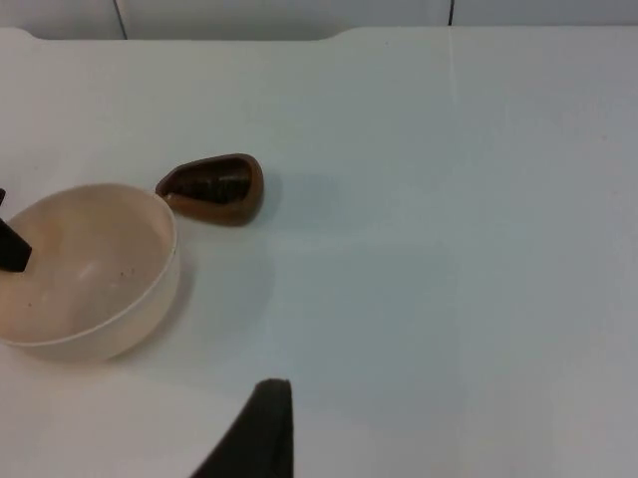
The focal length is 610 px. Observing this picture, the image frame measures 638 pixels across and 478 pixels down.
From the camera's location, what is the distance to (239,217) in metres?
0.518

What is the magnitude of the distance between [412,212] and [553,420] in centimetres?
20.8

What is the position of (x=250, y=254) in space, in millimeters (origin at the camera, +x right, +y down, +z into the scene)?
(-56, -2, 507)

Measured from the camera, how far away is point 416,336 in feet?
1.470

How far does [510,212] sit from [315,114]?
226 mm

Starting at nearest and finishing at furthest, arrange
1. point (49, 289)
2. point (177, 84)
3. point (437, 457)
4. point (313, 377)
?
point (437, 457)
point (313, 377)
point (49, 289)
point (177, 84)

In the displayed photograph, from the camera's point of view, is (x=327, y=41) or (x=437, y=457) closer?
(x=437, y=457)

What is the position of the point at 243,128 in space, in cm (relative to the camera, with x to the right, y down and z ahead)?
(-7.5, -12.9, 61.6)

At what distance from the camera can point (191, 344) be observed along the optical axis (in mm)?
453

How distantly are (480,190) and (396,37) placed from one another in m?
0.268

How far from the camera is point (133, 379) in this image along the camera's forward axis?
17.16 inches

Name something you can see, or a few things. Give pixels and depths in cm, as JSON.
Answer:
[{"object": "cup", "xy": [214, 188], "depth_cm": 53.8}, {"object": "bowl", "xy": [91, 270], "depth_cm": 49.1}]

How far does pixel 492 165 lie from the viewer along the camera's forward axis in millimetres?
565

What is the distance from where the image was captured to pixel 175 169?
1.786 feet

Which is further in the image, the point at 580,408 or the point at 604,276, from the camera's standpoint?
the point at 604,276

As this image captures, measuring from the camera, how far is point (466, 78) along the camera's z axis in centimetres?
65.7

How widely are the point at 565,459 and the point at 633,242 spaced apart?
0.674ft

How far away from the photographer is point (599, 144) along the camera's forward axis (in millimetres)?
577
